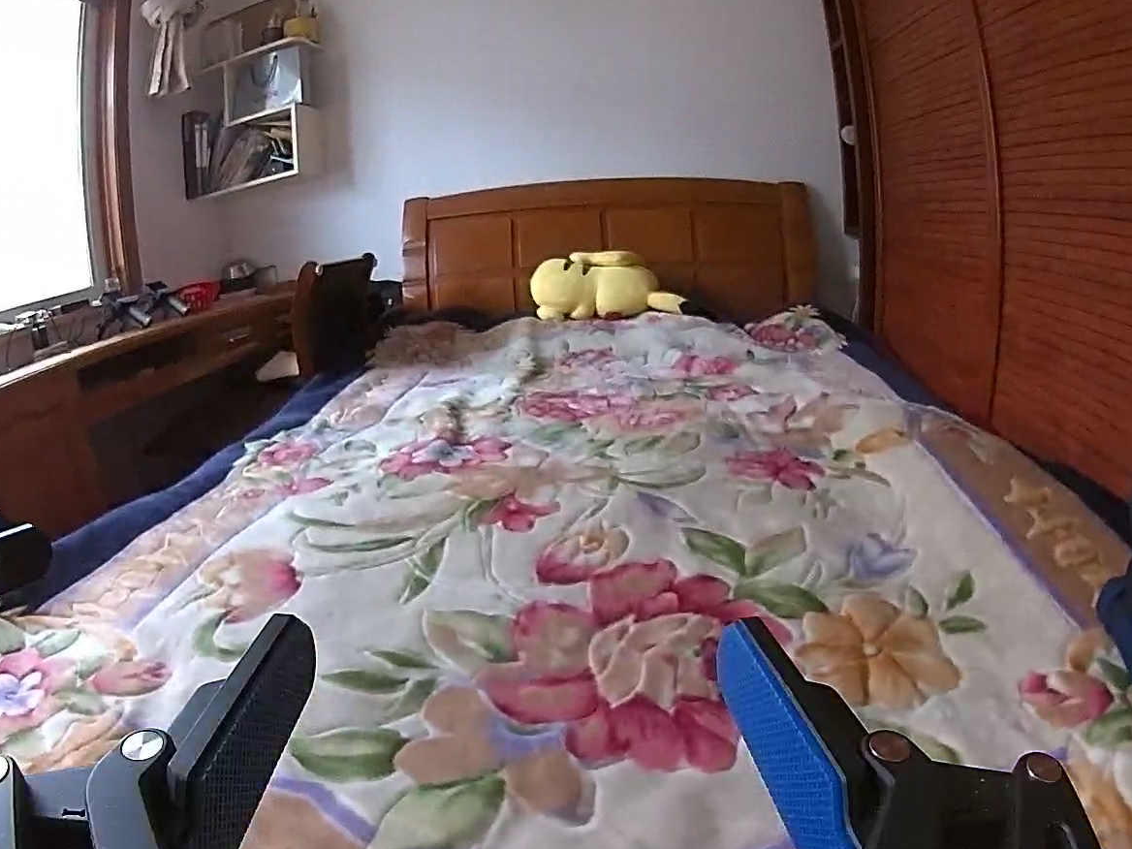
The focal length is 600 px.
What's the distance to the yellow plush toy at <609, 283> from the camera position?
169.4 centimeters
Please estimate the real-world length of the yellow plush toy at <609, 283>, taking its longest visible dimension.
37.7 centimeters
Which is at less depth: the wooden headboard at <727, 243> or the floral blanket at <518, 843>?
the floral blanket
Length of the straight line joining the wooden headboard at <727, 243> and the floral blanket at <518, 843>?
193.5 centimeters
